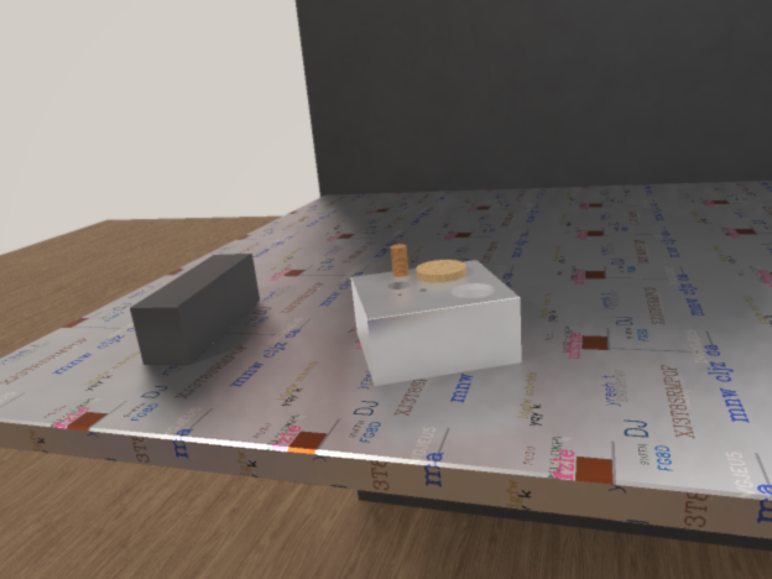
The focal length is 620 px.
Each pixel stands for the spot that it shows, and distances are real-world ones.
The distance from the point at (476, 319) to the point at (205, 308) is 28.2 centimetres.
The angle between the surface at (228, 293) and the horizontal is 90°.
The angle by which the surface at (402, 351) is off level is 90°.
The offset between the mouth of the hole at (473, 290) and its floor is 0.6 centimetres.
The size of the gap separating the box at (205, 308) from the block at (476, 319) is 14.8 centimetres.
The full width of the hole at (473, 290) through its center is 3.9 centimetres.
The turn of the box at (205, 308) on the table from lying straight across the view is 79°.
